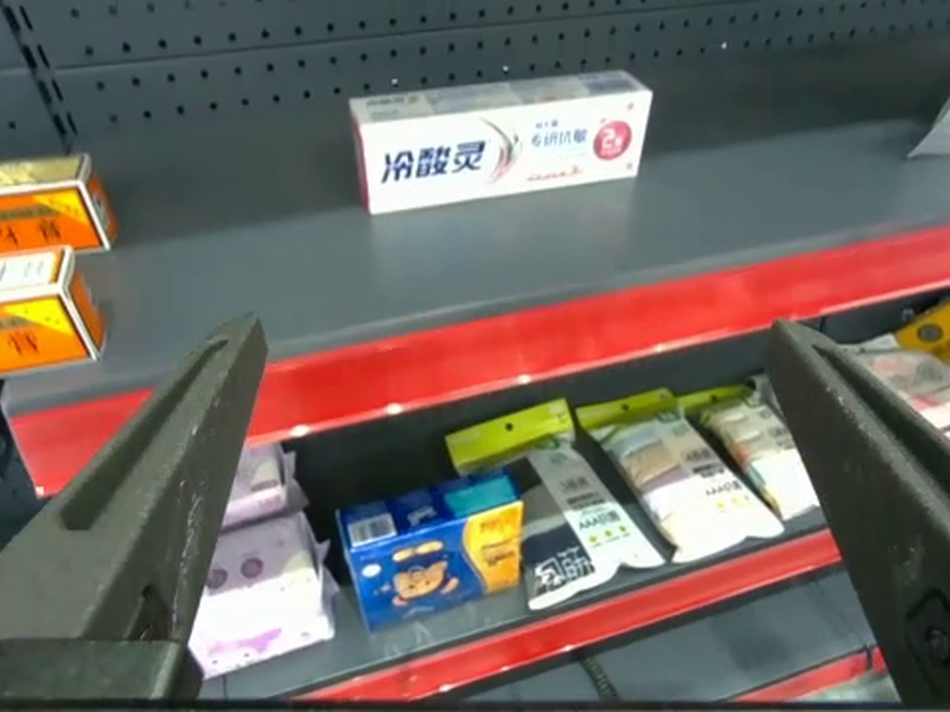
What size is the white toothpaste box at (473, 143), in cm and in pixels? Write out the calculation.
Actual span ≈ 19.1 cm
Edge pixels: (358, 156), (645, 125)
Span in the image = √((645 − 358)² + (156 − 125)²) = 289 px
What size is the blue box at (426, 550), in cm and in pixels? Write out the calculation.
Actual span ≈ 15.6 cm
Edge pixels: (354, 571), (521, 523)
Span in the image = √((521 − 354)² + (571 − 523)²) = 174 px
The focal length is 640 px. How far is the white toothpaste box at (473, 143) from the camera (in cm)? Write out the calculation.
Depth = focal length × actual span / span in the image = 640 × 19.1 / 289 = 42.3 cm
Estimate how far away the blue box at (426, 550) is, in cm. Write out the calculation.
Depth = focal length × actual span / span in the image = 640 × 15.6 / 174 = 57.4 cm
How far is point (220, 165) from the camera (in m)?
0.480
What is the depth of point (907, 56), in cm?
64.3
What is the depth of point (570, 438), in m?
0.786
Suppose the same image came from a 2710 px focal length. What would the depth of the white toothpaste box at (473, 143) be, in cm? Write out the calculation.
Depth = focal length × actual span / span in the image = 2710 × 19.1 / 289 = 179.1 cm
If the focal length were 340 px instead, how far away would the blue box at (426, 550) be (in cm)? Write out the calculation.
Depth = focal length × actual span / span in the image = 340 × 15.6 / 174 = 30.5 cm
